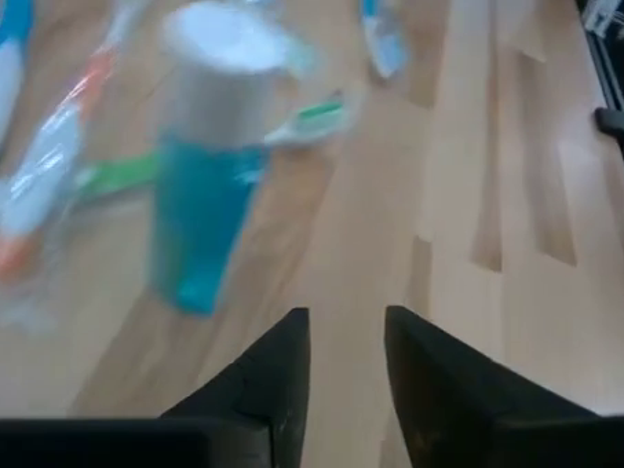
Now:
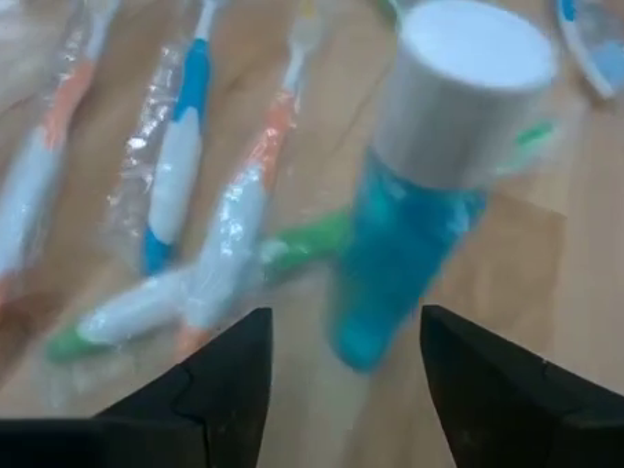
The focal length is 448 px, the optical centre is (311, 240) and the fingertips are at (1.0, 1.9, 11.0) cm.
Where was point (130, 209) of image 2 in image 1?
out of view
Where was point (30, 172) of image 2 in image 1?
out of view
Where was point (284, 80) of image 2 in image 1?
[108, 32]
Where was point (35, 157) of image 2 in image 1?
out of view
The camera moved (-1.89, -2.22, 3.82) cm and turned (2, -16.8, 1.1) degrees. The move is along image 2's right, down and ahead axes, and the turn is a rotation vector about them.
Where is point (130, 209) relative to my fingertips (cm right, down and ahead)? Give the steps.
In image 1: out of view, so can't triangulate
Estimated depth ≈ 14.9 cm
Right of the camera = (x - centre x) · depth / focal length = (130 - 311) · 14.9 / 448 = -6.0 cm
Down from the camera = (y - centre y) · depth / focal length = (209 - 240) · 14.9 / 448 = -1.0 cm
Offset = (right, down, depth) - fingertips = (-6.0, -1.0, 14.9) - (1.0, 1.9, 11.0) = (-7.0, -2.9, 3.9) cm
Between the fingers? no
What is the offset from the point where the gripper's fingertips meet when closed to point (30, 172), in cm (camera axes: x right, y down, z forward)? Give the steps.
In image 1: out of view, so can't triangulate
Estimated depth ≈ 14.6 cm
Right of the camera = (x - centre x) · depth / focal length = (30 - 311) · 14.6 / 448 = -9.2 cm
Down from the camera = (y - centre y) · depth / focal length = (172 - 240) · 14.6 / 448 = -2.2 cm
Offset = (right, down, depth) - fingertips = (-9.2, -2.2, 14.6) - (1.0, 1.9, 11.0) = (-10.2, -4.1, 3.6) cm
Between the fingers? no
